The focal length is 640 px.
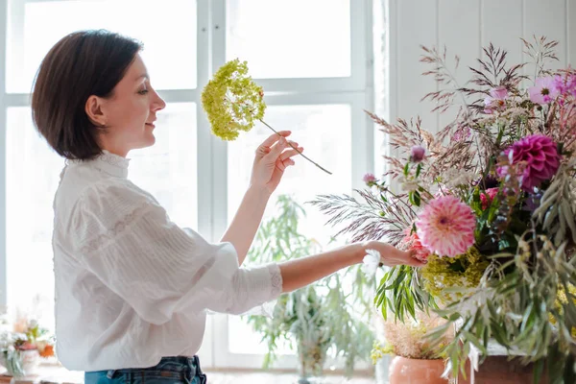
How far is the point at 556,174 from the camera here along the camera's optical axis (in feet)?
3.34

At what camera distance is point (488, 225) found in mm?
1126

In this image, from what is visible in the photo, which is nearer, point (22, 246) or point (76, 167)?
point (76, 167)

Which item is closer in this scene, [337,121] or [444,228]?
[444,228]

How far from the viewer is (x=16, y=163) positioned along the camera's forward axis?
9.09 feet

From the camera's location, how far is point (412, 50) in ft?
6.75

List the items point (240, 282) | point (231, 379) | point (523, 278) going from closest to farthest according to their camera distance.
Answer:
point (523, 278) < point (240, 282) < point (231, 379)

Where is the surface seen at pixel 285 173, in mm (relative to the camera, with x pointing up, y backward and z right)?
(75, -2576, -10)

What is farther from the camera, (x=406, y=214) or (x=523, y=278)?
(x=406, y=214)

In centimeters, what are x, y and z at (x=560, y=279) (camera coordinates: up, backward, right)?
(-13, -98, 42)

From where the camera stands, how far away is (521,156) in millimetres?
1019

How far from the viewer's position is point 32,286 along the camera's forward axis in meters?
2.75

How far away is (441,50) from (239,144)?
0.92 meters

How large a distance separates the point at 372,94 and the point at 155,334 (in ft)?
5.06

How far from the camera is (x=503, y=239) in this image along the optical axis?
110 centimetres

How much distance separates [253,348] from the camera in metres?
2.62

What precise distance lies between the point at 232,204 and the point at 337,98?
23.6 inches

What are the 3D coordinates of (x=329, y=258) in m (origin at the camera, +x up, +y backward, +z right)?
(-0.13, -1.24, 0.08)

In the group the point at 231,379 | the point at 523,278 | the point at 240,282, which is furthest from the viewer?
the point at 231,379

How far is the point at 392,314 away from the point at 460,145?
3.14 feet

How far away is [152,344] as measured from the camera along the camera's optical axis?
121 cm

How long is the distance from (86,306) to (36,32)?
1.92 meters

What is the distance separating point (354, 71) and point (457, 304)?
1680 mm
